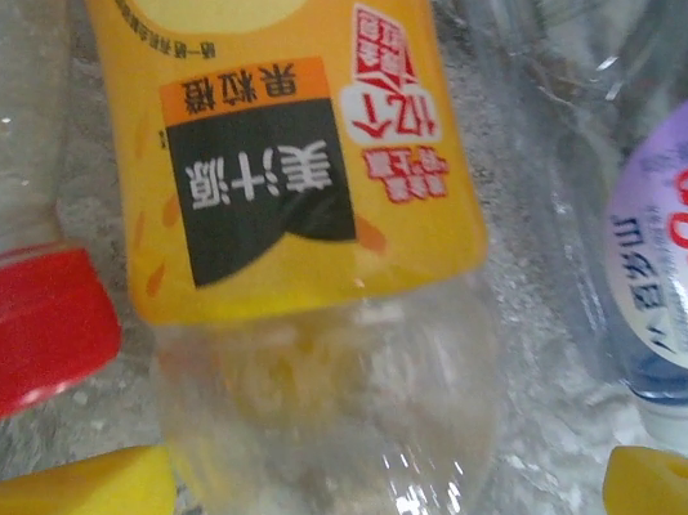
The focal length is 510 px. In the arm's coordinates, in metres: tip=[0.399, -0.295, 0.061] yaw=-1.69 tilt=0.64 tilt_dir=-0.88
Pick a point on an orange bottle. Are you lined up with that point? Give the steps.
Orange bottle: pixel (296, 168)
Spot straight below the gripper: (388, 475)
Error right in the image: about -0.023 m
Error up in the image: about 0.050 m
Image right, in the arm's axes = (cos(yaw), sin(yaw)) = (cos(-1.69), sin(-1.69)) = (-0.119, -0.993)
Image up, in the arm's axes = (-sin(yaw), cos(yaw)) = (0.993, -0.119)
Move = error right * image right + error up * image up = -0.023 * (-0.119, -0.993) + 0.050 * (0.993, -0.119) = (0.052, 0.017) m
Goal = tip + move = (0.399, -0.295) + (0.052, 0.017) = (0.451, -0.278) m
Distance to move = sqrt(0.052^2 + 0.017^2) = 0.055 m
Lined up (within 0.02 m)? 0.055 >= 0.02, so no
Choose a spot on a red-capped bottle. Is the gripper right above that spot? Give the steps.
Red-capped bottle: pixel (27, 330)
Spot straight below the gripper: (388, 475)
Error right in the image: about -0.055 m
Error up in the image: about 0.029 m
Image right, in the arm's axes = (cos(yaw), sin(yaw)) = (cos(-1.69), sin(-1.69)) = (-0.119, -0.993)
Image up, in the arm's axes = (-sin(yaw), cos(yaw)) = (0.993, -0.119)
Move = error right * image right + error up * image up = -0.055 * (-0.119, -0.993) + 0.029 * (0.993, -0.119) = (0.035, 0.051) m
Goal = tip + move = (0.399, -0.295) + (0.035, 0.051) = (0.434, -0.244) m
Distance to move = sqrt(0.035^2 + 0.051^2) = 0.062 m
Lined up (within 0.02 m)? 0.062 >= 0.02, so no
